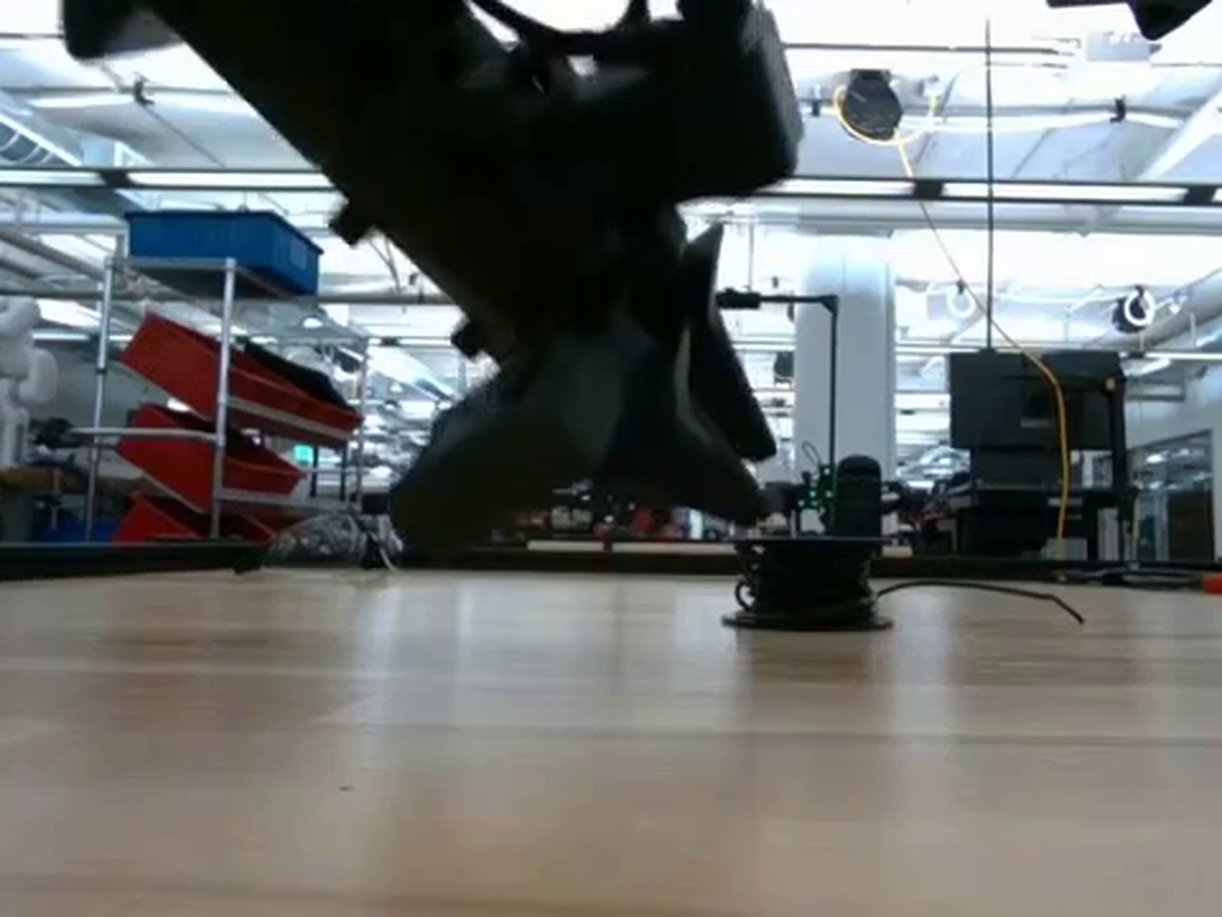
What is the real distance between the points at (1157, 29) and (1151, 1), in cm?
2.0
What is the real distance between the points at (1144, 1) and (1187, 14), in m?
0.03
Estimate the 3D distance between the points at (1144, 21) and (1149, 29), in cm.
0.6
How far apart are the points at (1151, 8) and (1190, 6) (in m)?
0.03
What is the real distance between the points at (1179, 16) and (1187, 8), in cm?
0.4
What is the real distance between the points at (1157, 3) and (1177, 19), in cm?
3.1
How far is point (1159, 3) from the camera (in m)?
0.42
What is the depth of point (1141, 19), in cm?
42.4
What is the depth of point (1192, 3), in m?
0.39
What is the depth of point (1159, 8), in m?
0.42
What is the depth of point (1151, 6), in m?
0.42
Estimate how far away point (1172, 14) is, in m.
0.40
